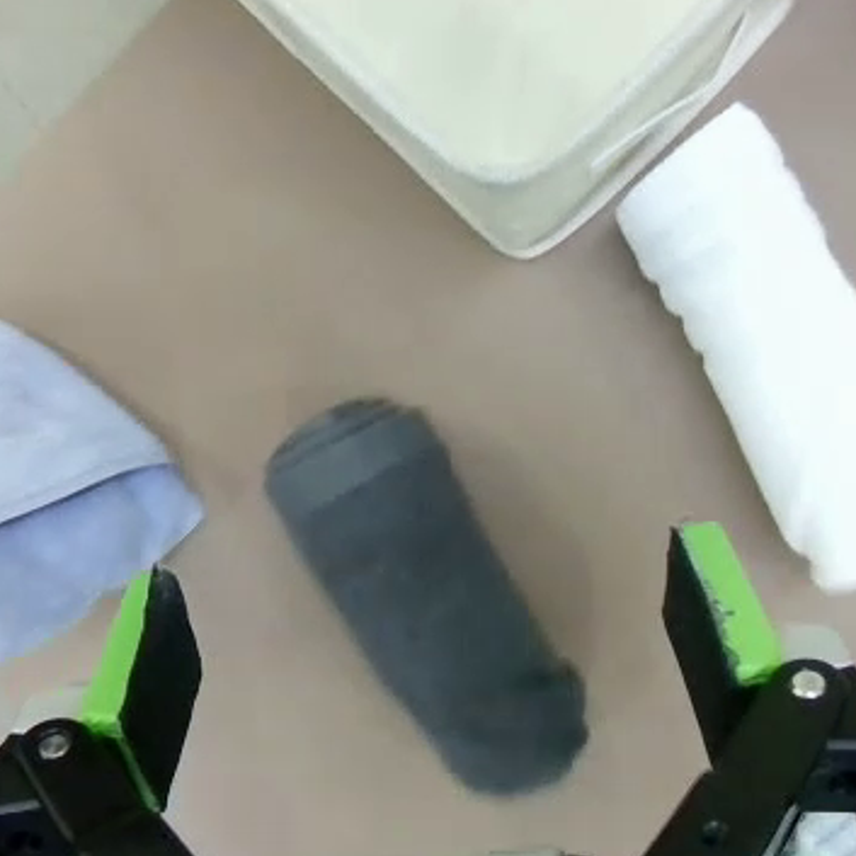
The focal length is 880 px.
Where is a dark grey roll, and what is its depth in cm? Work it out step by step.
Position in the image: (369, 500)
Endpoints: (359, 643), (497, 563)
Apparent span = √((497 - 359)² + (643 - 563)²) = 160 px
True span ≈ 7.4 cm
Distance = focal length · true span / apparent span = 880 · 7.4 / 160 = 40.7 cm
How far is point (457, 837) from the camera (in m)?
0.427
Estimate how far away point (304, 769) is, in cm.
45.5
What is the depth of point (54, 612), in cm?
35.8
